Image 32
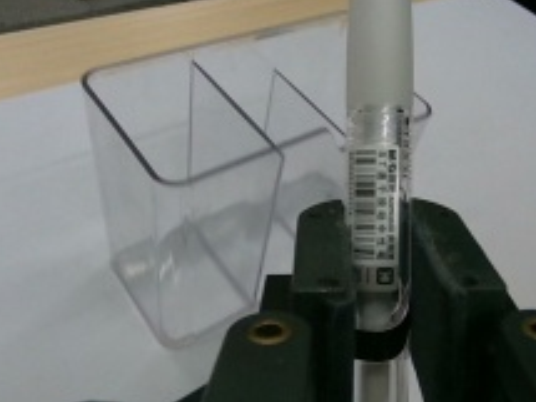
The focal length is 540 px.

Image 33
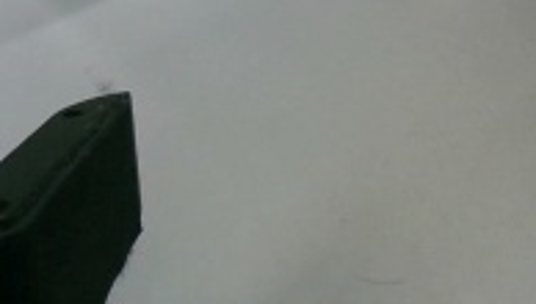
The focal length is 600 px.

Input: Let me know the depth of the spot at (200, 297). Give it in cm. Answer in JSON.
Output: {"answer_cm": 17.5}
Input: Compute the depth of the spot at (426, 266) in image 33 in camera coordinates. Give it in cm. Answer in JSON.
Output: {"answer_cm": 18.9}
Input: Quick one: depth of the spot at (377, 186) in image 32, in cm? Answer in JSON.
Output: {"answer_cm": 7.9}
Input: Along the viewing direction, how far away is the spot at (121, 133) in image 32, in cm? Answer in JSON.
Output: {"answer_cm": 17.2}
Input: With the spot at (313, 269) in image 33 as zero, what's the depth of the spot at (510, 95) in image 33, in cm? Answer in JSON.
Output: {"answer_cm": 6.1}
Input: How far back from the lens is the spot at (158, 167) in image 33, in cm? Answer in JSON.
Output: {"answer_cm": 20.3}
